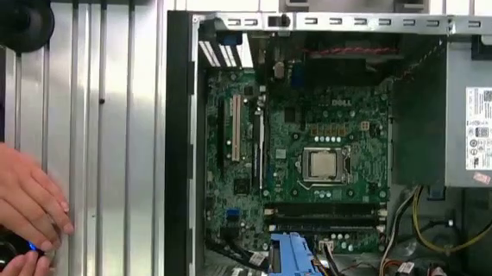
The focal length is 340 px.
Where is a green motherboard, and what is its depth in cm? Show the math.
Location: (294, 147)
Endpoints: (206, 158), (387, 164)
Span in pixels = √((387 − 206)² + (164 − 158)²) = 181 px
Actual span ≈ 24.6 cm
Depth = focal length × actual span ÷ span in pixels = 340 × 24.6 ÷ 181 = 46.2 cm
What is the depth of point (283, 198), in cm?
46.3
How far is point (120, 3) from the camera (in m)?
0.481
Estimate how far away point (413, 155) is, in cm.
39.7
